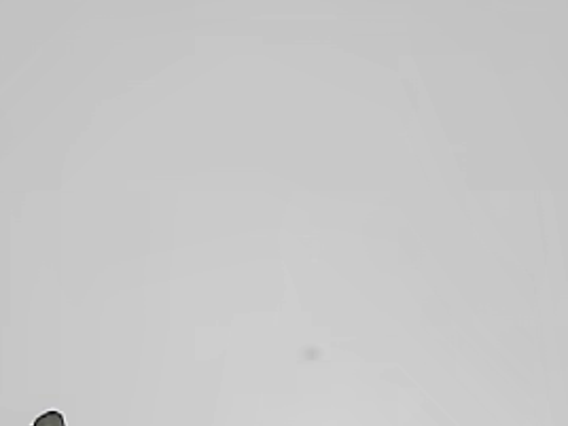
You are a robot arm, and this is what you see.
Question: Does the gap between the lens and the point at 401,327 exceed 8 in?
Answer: yep

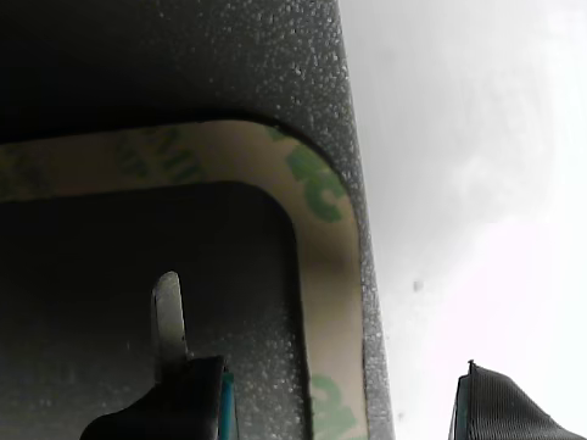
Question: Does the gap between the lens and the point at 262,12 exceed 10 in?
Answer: nope

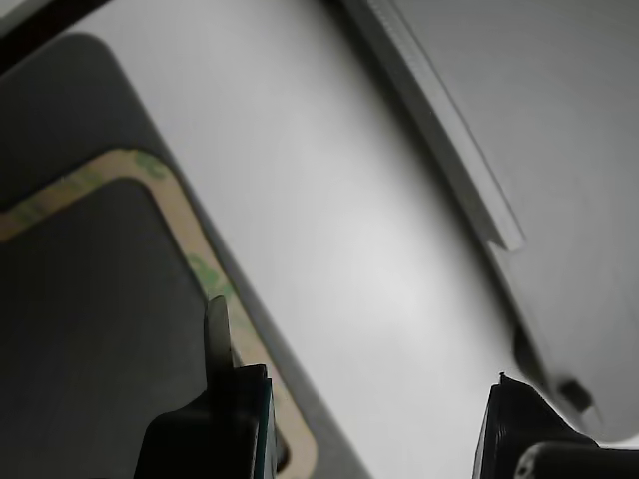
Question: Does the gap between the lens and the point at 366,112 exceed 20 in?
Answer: nope

